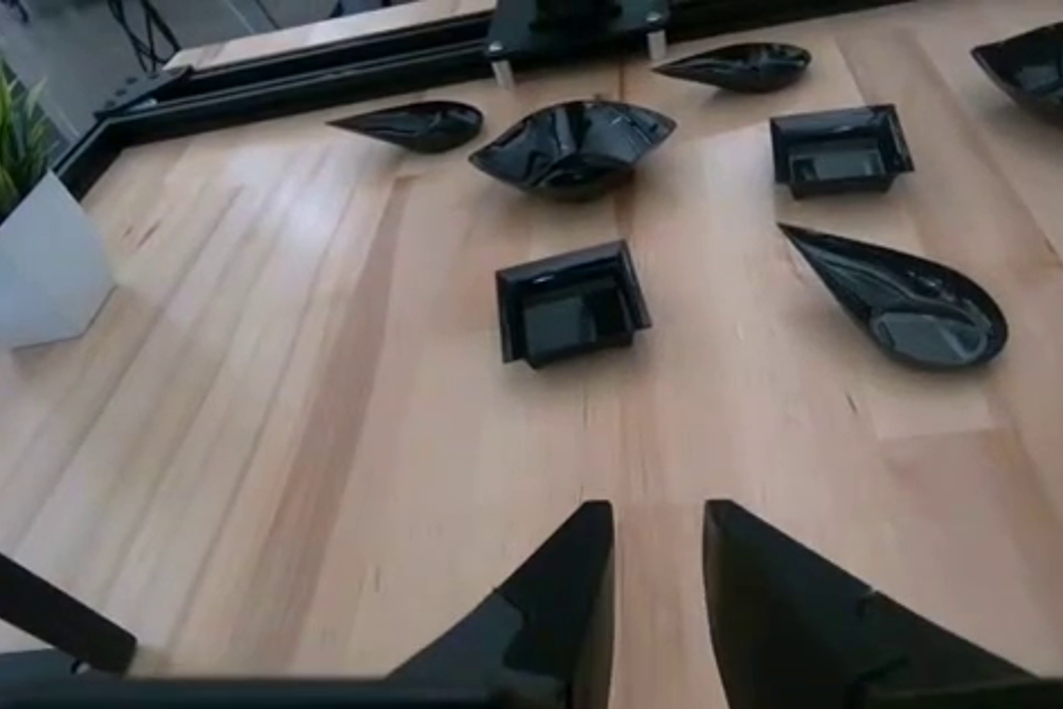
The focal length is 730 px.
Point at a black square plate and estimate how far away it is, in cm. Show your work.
Location: (843, 154)
Edge pixels: (773, 159), (905, 145)
Apparent span = sqrt((905 - 773)^2 + (159 - 145)^2) = 133 px
Actual span: about 6.2 cm
Depth = focal length * actual span / apparent span = 730 * 6.2 / 133 = 34.0 cm
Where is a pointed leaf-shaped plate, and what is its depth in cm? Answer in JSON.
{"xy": [922, 311], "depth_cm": 27.7}
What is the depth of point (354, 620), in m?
0.248
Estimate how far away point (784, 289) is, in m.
0.315
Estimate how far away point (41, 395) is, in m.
0.367
